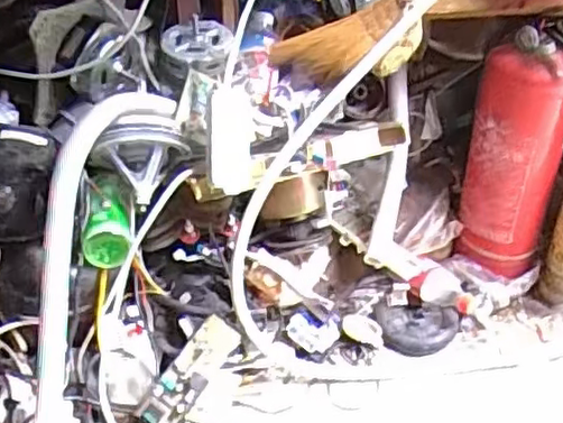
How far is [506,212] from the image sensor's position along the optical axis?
118.5cm

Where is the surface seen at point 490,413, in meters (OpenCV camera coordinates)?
(0.312, 0.299, 1.114)

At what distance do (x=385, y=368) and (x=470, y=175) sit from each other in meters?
0.340

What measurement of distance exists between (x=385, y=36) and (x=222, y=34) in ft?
0.822

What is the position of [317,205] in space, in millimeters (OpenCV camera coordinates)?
(58, -10, 1148)

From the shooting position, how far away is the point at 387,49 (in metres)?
1.082

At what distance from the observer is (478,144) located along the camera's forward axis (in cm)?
114.9

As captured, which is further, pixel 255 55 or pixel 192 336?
pixel 255 55

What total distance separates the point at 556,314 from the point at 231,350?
56.1 cm

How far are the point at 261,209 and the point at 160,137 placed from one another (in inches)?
7.16

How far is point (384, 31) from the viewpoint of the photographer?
112.0cm

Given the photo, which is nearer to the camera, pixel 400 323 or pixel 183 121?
pixel 183 121

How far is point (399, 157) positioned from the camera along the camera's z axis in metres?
1.167

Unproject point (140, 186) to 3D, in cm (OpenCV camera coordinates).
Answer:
(-20.3, -3.6, 104.6)

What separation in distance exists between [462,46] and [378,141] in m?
0.232

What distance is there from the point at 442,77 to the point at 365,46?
17.9cm

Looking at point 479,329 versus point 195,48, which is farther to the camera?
point 479,329

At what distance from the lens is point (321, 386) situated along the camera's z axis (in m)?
1.125

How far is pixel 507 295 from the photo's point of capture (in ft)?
4.088

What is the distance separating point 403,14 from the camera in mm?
1096

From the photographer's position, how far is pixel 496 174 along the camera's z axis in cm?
116.0
